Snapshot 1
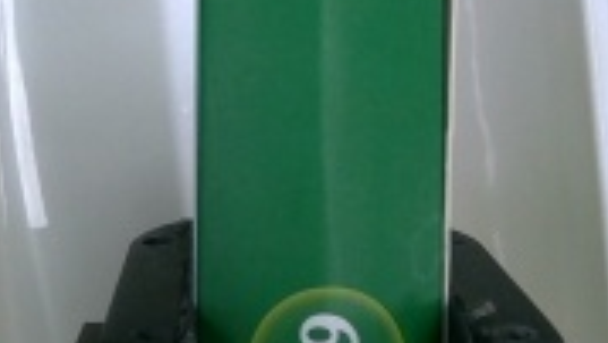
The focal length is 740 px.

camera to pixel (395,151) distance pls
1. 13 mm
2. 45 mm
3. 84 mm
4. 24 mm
3
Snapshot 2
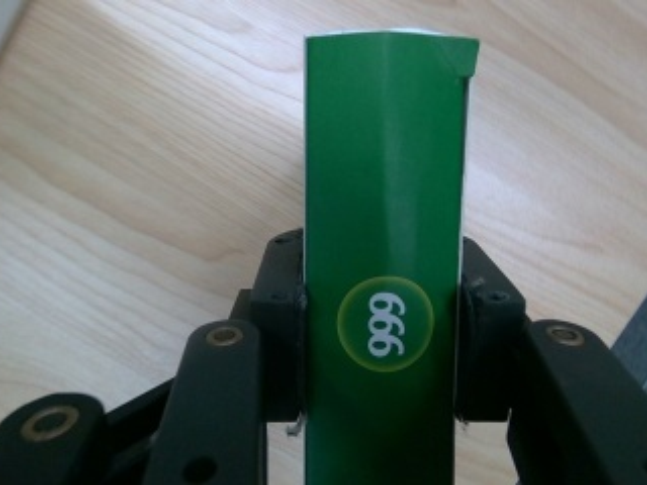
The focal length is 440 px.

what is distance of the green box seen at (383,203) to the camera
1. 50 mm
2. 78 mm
2
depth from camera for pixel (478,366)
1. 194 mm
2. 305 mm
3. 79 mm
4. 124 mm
3
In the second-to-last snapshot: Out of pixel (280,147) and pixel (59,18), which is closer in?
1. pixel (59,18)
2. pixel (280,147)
2
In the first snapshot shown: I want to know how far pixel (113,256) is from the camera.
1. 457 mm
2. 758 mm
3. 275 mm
3
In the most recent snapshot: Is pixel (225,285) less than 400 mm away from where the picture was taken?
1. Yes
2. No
1
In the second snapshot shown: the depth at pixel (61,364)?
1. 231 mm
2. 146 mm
1
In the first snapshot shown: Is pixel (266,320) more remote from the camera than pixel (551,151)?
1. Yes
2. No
2
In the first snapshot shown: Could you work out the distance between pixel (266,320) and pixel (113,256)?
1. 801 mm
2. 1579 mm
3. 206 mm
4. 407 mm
3
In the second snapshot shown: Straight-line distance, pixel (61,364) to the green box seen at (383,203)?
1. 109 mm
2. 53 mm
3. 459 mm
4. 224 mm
4
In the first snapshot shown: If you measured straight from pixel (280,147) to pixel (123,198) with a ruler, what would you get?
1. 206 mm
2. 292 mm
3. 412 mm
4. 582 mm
1
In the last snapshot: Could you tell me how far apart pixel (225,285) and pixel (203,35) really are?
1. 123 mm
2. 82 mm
1
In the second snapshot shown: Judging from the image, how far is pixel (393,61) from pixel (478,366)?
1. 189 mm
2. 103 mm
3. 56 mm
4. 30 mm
3
